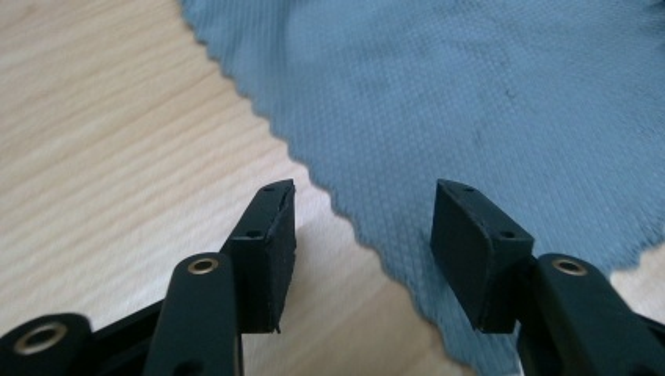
Judging by depth only, is the spot at pixel column 637, row 71 nearer to the viewer than the spot at pixel column 581, row 262? nope
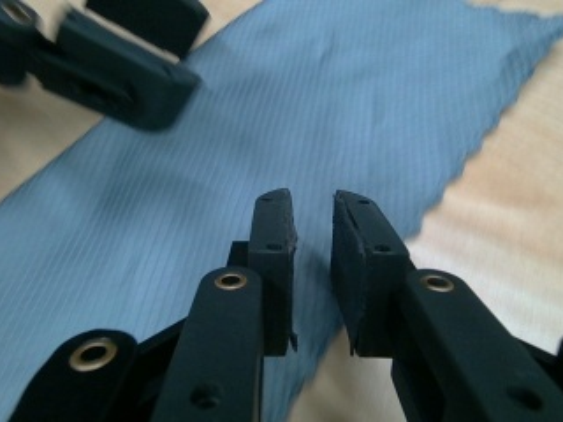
Judging by depth only, is the spot at pixel column 233, row 72 nearer to the viewer than the spot at pixel column 307, row 366? nope
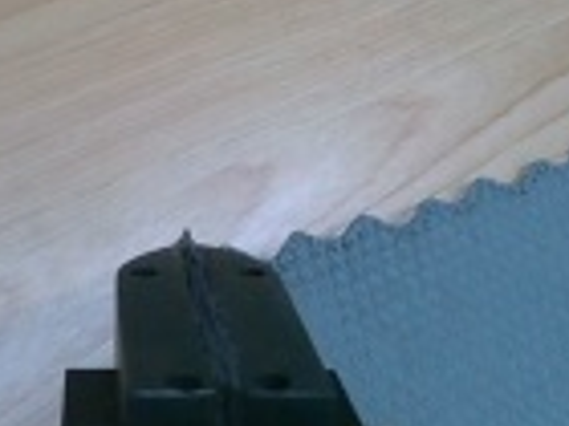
Judging by depth only, is the spot at pixel column 225, row 363 nearer to the viewer than the spot at pixel column 420, row 95? yep
